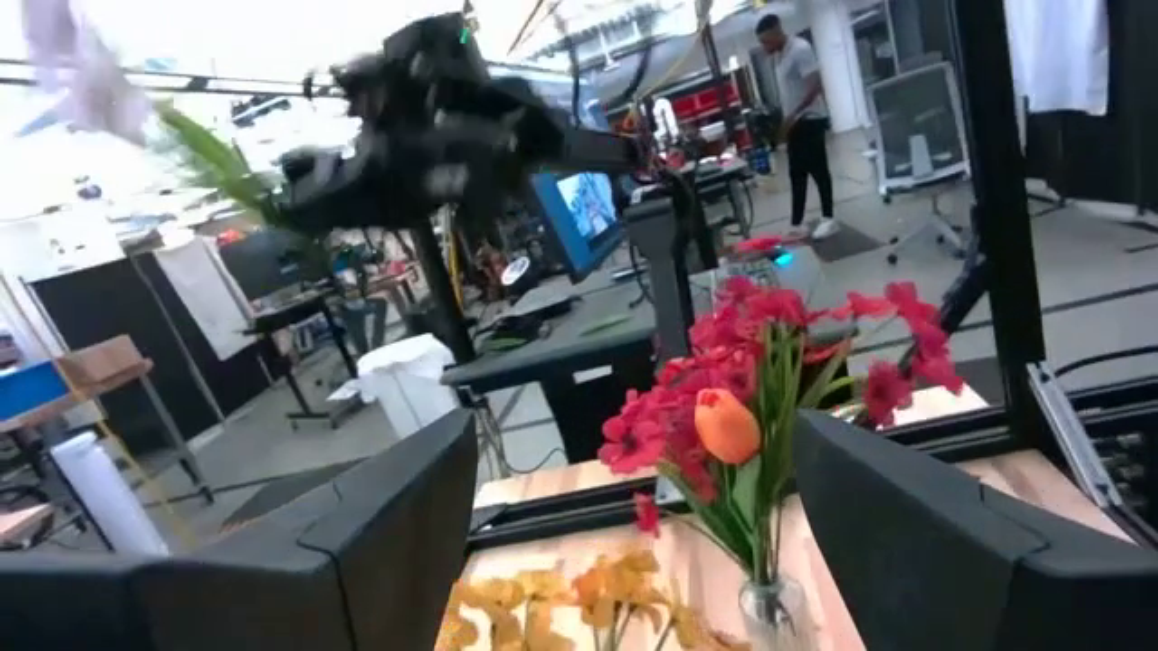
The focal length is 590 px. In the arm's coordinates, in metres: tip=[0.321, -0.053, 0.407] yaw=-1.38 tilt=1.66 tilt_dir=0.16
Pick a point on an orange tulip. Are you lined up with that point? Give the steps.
Orange tulip: pixel (726, 422)
Where the gripper would land if lowered vertically: below the picture
Gap right in the picture ≈ 0.042 m
Gap up in the picture ≈ 0.206 m
Picture right, in the arm's axes = (cos(yaw), sin(yaw)) = (cos(-1.38), sin(-1.38)) = (0.190, -0.982)
Picture up, in the arm's axes = (-sin(yaw), cos(yaw)) = (0.982, 0.190)
Move = gap right × picture right + gap up × picture up = 0.042 × (0.190, -0.982) + 0.206 × (0.982, 0.190) = (0.210, -0.002) m
Goal = tip + move = (0.321, -0.053) + (0.210, -0.002) = (0.531, -0.055) m
Length of the move = √(0.210² + (-0.002)²) = 0.210 m
Lined up (within 0.02 m)? 0.210 ≥ 0.02, so no
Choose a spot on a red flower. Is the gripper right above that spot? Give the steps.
Red flower: pixel (887, 396)
Where the gripper would land if lowered vertically: below the picture
Gap right in the picture ≈ 0.131 m
Gap up in the picture ≈ 0.203 m
Picture right, in the arm's axes = (cos(yaw), sin(yaw)) = (cos(-1.38), sin(-1.38)) = (0.190, -0.982)
Picture up, in the arm's axes = (-sin(yaw), cos(yaw)) = (0.982, 0.190)
Move = gap right × picture right + gap up × picture up = 0.131 × (0.190, -0.982) + 0.203 × (0.982, 0.190) = (0.224, -0.090) m
Goal = tip + move = (0.321, -0.053) + (0.224, -0.090) = (0.545, -0.143) m
Length of the move = √(0.224² + (-0.090)²) = 0.241 m
Lined up (within 0.02 m)? 0.241 ≥ 0.02, so no
